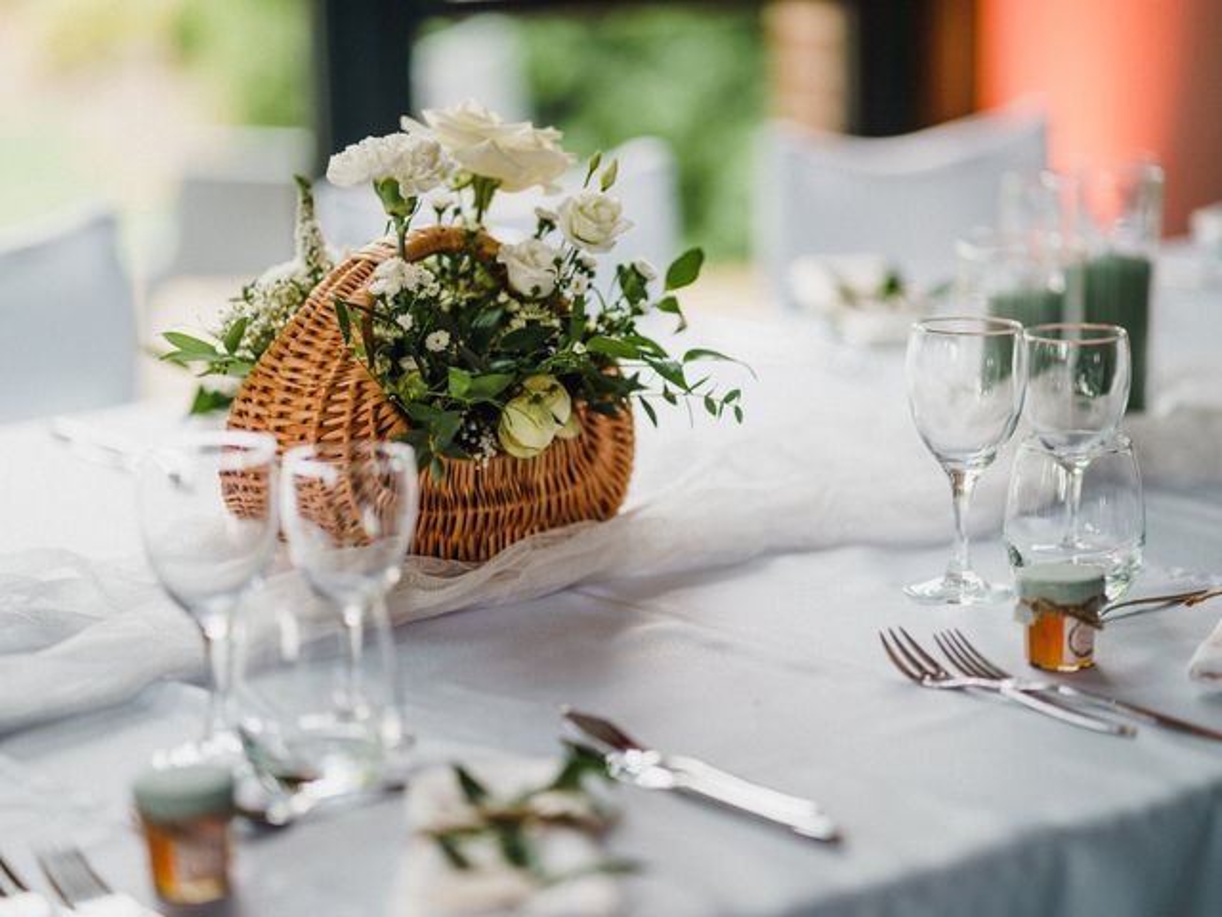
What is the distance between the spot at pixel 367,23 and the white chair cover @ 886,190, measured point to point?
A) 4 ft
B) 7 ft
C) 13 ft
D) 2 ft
A) 4 ft
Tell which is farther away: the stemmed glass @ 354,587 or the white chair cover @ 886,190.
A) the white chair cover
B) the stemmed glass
A) the white chair cover
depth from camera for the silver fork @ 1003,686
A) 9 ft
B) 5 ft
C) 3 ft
B) 5 ft
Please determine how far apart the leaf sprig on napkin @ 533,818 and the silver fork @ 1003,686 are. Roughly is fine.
1 ft.
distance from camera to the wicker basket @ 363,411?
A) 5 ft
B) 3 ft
A) 5 ft
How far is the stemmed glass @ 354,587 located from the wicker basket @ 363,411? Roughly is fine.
1 ft.
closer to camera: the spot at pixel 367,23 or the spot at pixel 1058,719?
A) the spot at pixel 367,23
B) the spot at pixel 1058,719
B) the spot at pixel 1058,719
